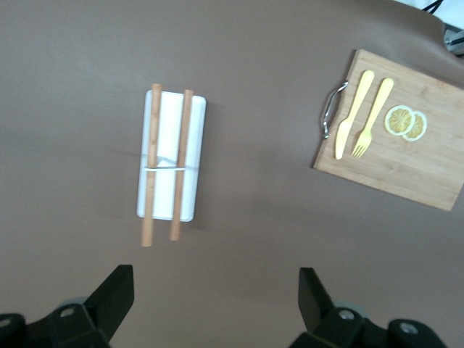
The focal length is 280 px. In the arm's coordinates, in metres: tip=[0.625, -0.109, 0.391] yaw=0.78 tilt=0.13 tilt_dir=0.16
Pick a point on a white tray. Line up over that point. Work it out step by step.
White tray: at (164, 156)
Where the gripper would land: (207, 176)
Error right in the picture ≈ -0.072 m
Error up in the picture ≈ 0.046 m
Picture right, in the arm's axes = (cos(yaw), sin(yaw)) = (cos(0.78), sin(0.78)) = (0.711, 0.703)
Picture up, in the arm's axes = (-sin(yaw), cos(yaw)) = (-0.703, 0.711)
Move = error right · picture right + error up · picture up = -0.072 · (0.711, 0.703) + 0.046 · (-0.703, 0.711) = (-0.084, -0.018) m
Goal = tip + move = (0.625, -0.109) + (-0.084, -0.018) = (0.541, -0.127) m
Distance to move = √((-0.084)² + (-0.018)²) = 0.086 m
Already lined up (within 0.02 m)? 0.086 ≥ 0.02, so no
